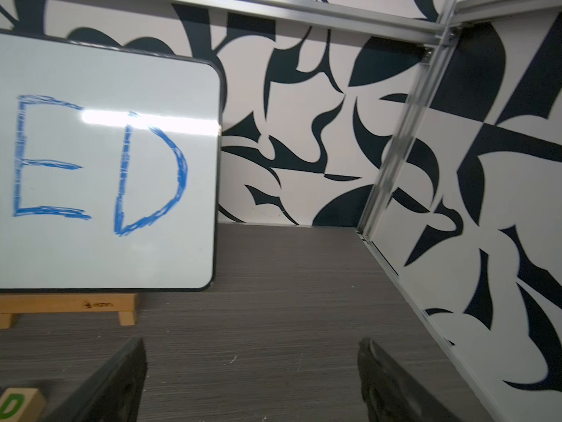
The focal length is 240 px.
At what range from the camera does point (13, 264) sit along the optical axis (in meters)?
0.28

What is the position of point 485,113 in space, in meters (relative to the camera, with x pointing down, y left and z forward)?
(-0.152, -0.339, 0.426)

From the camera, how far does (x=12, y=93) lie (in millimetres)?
267

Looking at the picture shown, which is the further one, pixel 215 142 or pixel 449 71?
pixel 449 71

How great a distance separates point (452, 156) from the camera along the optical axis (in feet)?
1.59

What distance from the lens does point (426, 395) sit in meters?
0.07

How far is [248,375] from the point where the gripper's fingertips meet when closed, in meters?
0.26

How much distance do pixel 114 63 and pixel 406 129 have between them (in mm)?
572

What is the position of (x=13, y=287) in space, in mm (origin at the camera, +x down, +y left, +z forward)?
(94, 351, 280)

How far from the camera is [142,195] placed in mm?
305

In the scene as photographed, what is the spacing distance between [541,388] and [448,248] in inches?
8.25

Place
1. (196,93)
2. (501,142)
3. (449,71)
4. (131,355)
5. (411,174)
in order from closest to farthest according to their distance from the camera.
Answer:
1. (131,355)
2. (196,93)
3. (501,142)
4. (449,71)
5. (411,174)

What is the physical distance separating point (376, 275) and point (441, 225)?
15.9 cm

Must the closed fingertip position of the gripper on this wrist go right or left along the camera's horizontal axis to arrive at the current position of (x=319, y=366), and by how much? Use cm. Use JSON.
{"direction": "right", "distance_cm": 5.8}

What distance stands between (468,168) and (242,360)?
0.49m

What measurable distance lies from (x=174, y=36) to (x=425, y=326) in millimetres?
652

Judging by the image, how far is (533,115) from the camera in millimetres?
361

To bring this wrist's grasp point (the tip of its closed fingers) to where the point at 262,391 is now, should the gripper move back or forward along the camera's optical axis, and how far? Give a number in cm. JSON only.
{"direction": "forward", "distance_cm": 19.5}

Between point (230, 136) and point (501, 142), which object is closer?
point (501, 142)

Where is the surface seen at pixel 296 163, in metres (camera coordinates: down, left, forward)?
(-0.106, -0.033, 0.569)

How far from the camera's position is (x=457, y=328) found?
446 millimetres

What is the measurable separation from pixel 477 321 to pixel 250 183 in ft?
1.62

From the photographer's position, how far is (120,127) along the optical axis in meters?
0.29

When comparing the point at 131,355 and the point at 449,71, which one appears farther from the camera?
the point at 449,71

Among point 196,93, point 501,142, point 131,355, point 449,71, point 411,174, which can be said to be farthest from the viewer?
point 411,174

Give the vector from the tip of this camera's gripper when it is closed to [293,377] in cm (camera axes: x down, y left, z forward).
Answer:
(15.2, -2.3, 21.5)

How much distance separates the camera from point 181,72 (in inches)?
12.00
